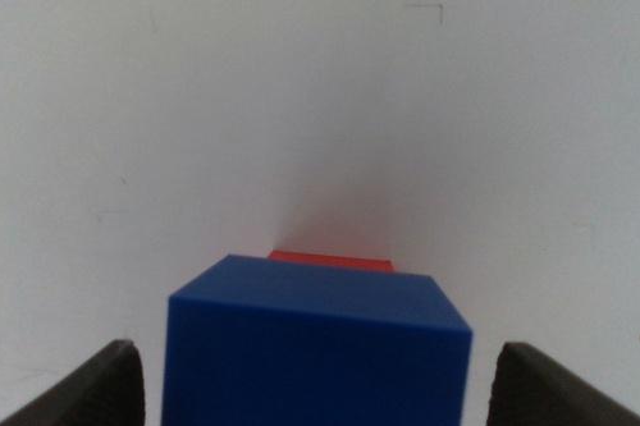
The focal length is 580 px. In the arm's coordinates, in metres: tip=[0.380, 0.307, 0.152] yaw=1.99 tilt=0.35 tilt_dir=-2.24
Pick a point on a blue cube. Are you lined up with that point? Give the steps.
Blue cube: at (314, 365)
Spot straight below the gripper: (324, 357)
Gap right in the picture ≈ -0.003 m
Gap up in the picture ≈ -0.002 m
Picture right, in the arm's axes = (cos(yaw), sin(yaw)) = (cos(1.99), sin(1.99)) = (-0.407, 0.913)
Picture up, in the arm's axes = (-sin(yaw), cos(yaw)) = (-0.913, -0.407)
Move = gap right * picture right + gap up * picture up = -0.003 * (-0.407, 0.913) + (-0.002) * (-0.913, -0.407) = (0.003, -0.002) m
New position = tip + move = (0.380, 0.307) + (0.003, -0.002) = (0.383, 0.305) m
Distance to move = sqrt(0.003^2 + (-0.002)^2) = 0.004 m
Lined up (within 0.02 m)? 0.004 < 0.02, so yes
